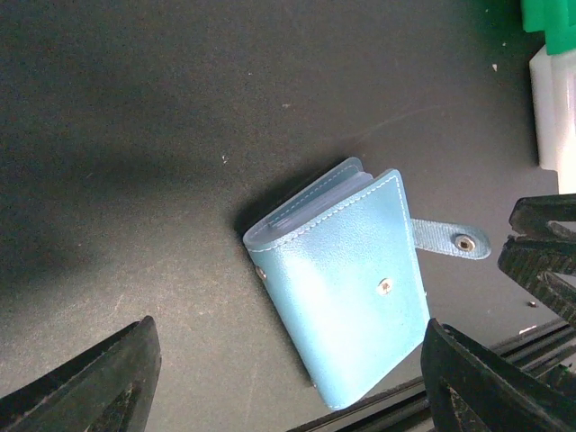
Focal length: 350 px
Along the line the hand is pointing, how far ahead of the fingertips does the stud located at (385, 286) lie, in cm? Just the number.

6.9

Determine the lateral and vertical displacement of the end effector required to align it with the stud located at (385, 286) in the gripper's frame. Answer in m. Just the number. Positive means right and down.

(0.046, 0.033)

